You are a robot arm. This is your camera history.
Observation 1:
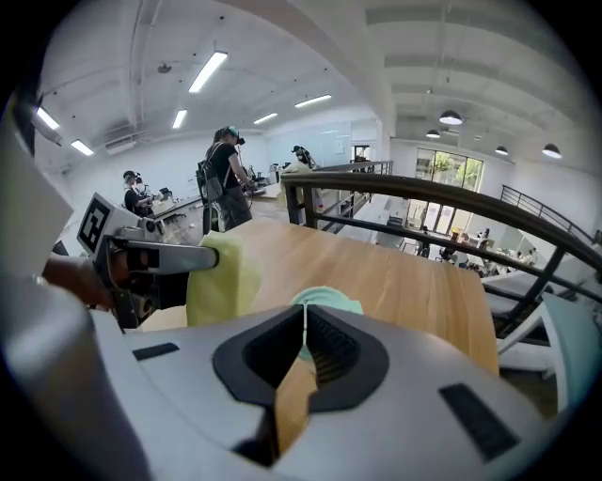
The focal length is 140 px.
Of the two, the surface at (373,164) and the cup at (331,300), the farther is the surface at (373,164).
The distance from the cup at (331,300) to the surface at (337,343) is 0.10 m.
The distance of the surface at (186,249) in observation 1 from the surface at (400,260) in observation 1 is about 0.58 m.
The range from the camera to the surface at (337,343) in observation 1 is 0.07 m.
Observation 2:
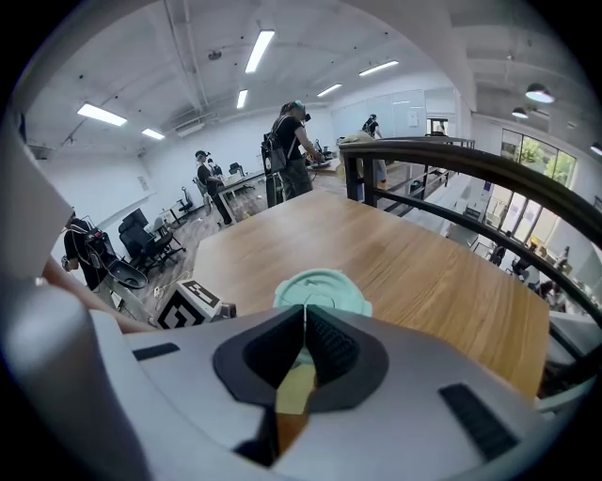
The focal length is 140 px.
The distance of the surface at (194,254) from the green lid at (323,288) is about 3.22 m.
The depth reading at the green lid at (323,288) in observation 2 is 0.13 m.
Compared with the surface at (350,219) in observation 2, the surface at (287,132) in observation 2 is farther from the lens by 0.63 m.
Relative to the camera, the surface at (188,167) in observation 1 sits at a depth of 3.94 m.
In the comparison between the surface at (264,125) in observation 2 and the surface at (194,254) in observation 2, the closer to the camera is the surface at (194,254) in observation 2.
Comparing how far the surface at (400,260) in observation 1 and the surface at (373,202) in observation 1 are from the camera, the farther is the surface at (373,202) in observation 1.
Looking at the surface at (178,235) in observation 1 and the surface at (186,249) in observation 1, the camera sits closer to the surface at (186,249) in observation 1.
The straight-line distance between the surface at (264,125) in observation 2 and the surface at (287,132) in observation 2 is 5.01 m.
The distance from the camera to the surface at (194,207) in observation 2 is 4.61 m.
